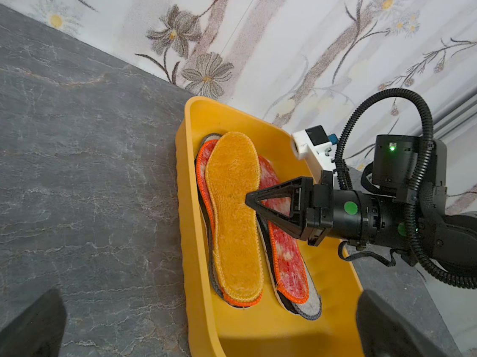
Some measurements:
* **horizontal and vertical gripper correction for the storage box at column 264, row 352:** 5.6 cm right, then 24.6 cm down
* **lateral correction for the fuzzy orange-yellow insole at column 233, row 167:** 2.8 cm right
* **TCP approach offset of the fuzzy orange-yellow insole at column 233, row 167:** 28.4 cm
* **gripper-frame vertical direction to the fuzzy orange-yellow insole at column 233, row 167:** down
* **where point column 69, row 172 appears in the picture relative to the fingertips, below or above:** above
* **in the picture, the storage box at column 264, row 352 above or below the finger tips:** below
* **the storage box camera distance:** 31.5 cm
